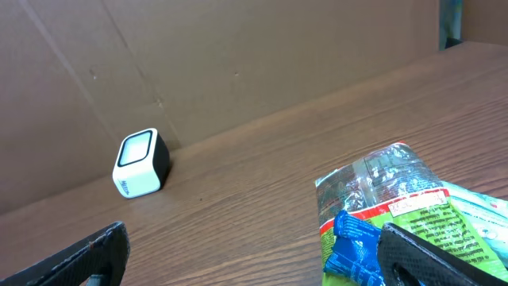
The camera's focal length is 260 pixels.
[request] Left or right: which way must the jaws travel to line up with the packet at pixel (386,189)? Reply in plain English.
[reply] Compared with the jaws, the packet at pixel (386,189) is off to the right.
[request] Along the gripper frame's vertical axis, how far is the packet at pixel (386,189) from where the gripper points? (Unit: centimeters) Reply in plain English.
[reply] The TCP, moving up or down in the end effector's frame to center on the packet at pixel (386,189), needs to go 8.0 cm down.
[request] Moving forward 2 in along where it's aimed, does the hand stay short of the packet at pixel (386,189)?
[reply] yes
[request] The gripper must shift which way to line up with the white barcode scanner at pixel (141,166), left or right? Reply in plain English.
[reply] Relative to the end effector, the white barcode scanner at pixel (141,166) falls on the left.
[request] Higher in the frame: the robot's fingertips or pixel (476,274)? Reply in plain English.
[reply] The robot's fingertips are higher in the frame.
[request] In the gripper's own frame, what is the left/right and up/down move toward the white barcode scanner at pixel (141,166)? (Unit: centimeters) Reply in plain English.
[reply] Aligning the claw with the white barcode scanner at pixel (141,166) in the gripper's own frame takes 21.1 cm left and 17.3 cm down.
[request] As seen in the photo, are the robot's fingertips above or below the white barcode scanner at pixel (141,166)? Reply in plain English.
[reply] The robot's fingertips appear below the white barcode scanner at pixel (141,166) in the photo.
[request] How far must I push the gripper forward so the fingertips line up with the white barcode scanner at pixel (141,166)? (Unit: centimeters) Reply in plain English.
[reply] In the pointing direction, the distance still to close between the jaws and the white barcode scanner at pixel (141,166) is 34.9 cm.
